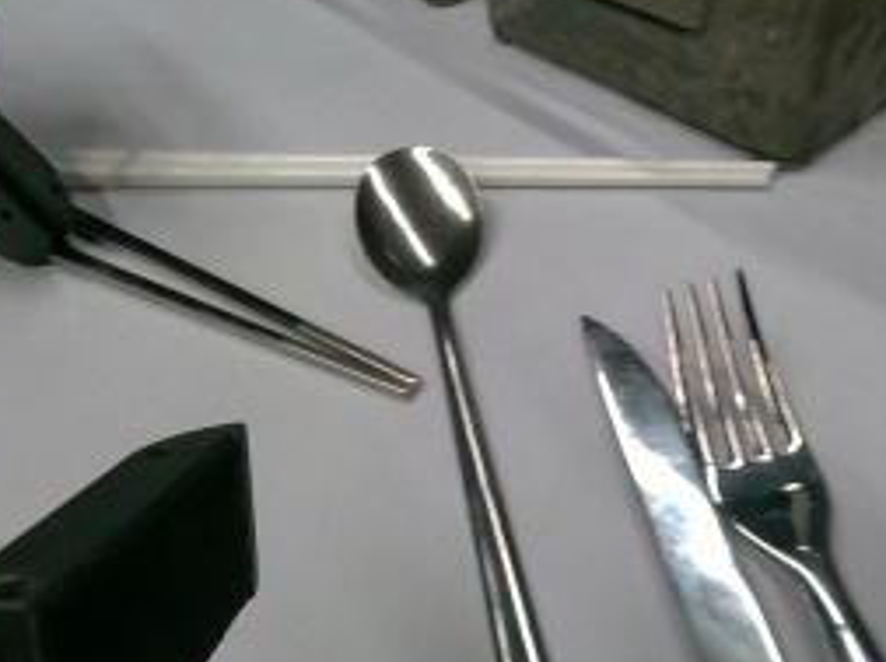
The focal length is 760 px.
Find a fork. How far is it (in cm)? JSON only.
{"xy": [733, 404], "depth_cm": 17.1}
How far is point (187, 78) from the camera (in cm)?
31.7
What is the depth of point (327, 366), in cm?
19.6
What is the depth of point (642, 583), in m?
0.147
